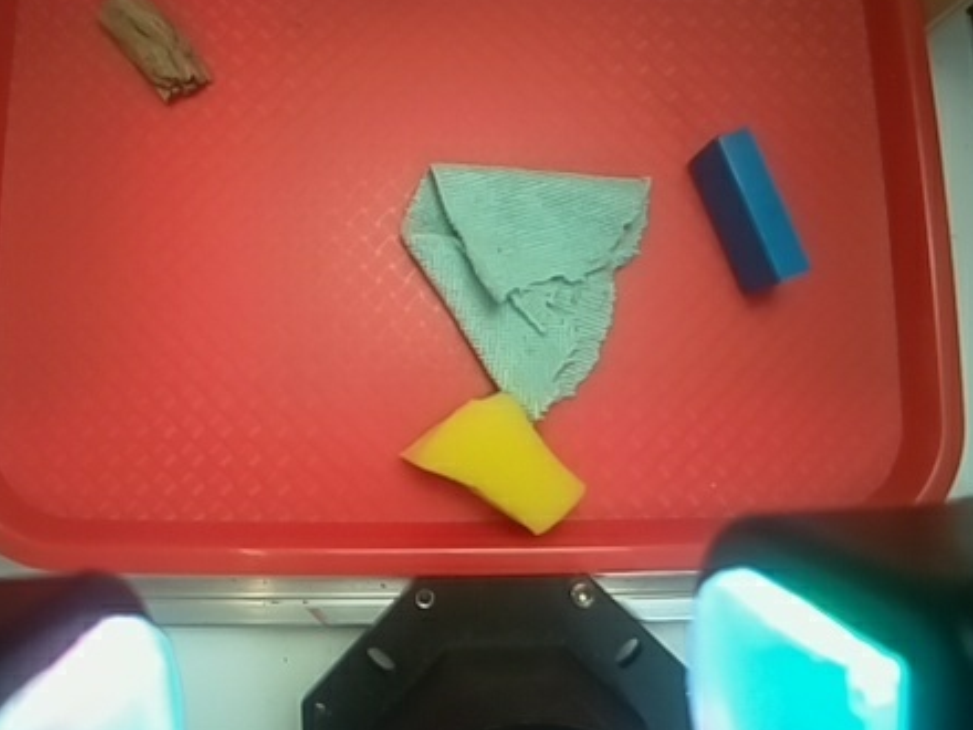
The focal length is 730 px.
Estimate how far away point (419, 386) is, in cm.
28.9
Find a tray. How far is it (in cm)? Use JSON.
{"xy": [208, 315], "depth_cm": 29.0}
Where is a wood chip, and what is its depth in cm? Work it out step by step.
Pixel: (153, 38)
Edges: (126, 57), (170, 20)
Apparent size = sqrt((170 - 126)**2 + (57 - 20)**2) = 57 px
True size ~ 2.4 cm
Distance = focal length * true size / apparent size = 730 * 2.4 / 57 = 30.7 cm
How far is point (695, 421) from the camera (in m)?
0.290
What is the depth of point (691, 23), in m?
0.306
